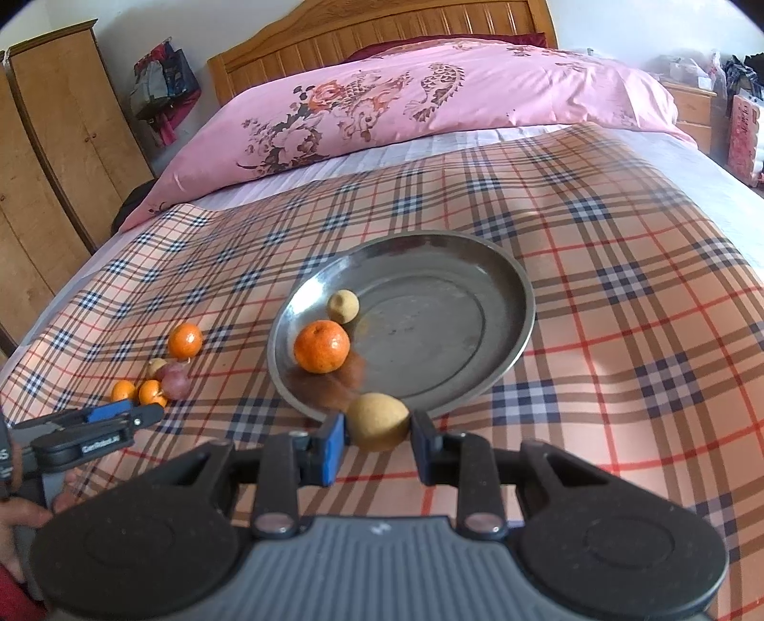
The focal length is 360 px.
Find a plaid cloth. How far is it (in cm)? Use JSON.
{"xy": [640, 369], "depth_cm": 18.9}
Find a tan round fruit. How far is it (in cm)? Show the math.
Pixel: (377, 419)
Endpoints: (376, 393), (379, 451)
Apparent span = sqrt((379 - 376)^2 + (451 - 393)^2) = 58 px
Real span: about 2.3 cm
Depth = focal length * real span / apparent span = 360 * 2.3 / 58 = 14.3 cm
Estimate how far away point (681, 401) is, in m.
0.158
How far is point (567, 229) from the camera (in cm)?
28.8
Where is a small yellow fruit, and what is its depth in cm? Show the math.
Pixel: (343, 305)
Endpoints: (331, 295), (354, 318)
Apparent span = sqrt((354 - 331)^2 + (318 - 295)^2) = 33 px
Real span: about 2.7 cm
Depth = focal length * real span / apparent span = 360 * 2.7 / 33 = 29.5 cm
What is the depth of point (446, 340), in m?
0.270
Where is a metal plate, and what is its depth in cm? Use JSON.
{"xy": [444, 322], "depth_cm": 28.4}
